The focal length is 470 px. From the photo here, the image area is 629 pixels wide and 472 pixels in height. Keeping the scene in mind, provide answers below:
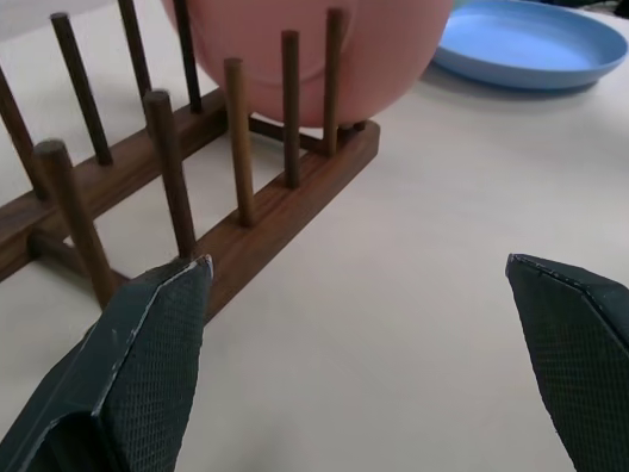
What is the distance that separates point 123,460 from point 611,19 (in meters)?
0.652

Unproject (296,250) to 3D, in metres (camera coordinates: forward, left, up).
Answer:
(0.236, 0.009, -0.007)

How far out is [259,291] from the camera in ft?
0.704

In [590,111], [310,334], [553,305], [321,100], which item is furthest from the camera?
[590,111]

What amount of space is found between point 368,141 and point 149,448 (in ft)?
0.802

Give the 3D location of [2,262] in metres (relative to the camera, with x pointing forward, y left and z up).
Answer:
(0.211, 0.140, -0.012)

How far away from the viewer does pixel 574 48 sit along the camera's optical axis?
17.80 inches

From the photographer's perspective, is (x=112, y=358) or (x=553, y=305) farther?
(x=553, y=305)

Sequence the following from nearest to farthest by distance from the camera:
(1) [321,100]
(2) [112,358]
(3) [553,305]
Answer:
(2) [112,358]
(3) [553,305]
(1) [321,100]

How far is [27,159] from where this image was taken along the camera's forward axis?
0.215 m

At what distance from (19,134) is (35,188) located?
3.0cm

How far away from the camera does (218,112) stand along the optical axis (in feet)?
1.019

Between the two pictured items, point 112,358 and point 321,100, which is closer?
point 112,358

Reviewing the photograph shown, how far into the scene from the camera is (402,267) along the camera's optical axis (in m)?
0.227

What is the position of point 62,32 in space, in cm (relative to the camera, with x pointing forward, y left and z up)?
(21.1, 11.4, 9.2)

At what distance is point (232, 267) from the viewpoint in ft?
0.670

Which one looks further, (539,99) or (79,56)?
(539,99)

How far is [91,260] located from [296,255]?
10.3 centimetres

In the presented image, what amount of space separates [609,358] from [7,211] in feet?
0.810

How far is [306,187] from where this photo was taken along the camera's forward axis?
0.806ft

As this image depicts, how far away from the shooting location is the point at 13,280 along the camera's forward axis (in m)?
0.214

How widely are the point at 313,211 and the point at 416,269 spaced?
0.064 m

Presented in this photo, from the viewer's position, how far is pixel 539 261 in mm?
94
